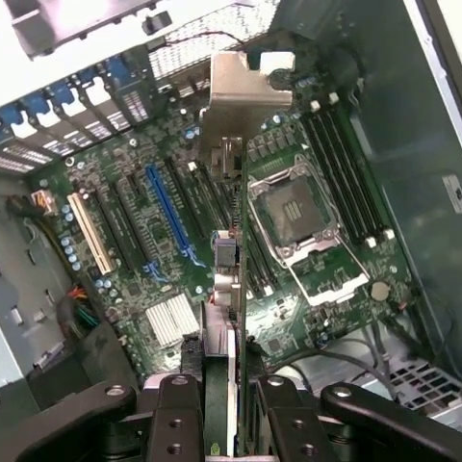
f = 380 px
A grasp on the CPU socket at (x=292, y=207) requires a jaw opening of about 8 cm.
The CPU socket at (x=292, y=207) has a depth from the camera of 39 cm.
Looking through the camera, the motherboard at (x=138, y=211) is about 39 cm away.
The CPU socket at (x=292, y=207) and the motherboard at (x=138, y=211) sit about 16 cm from each other.
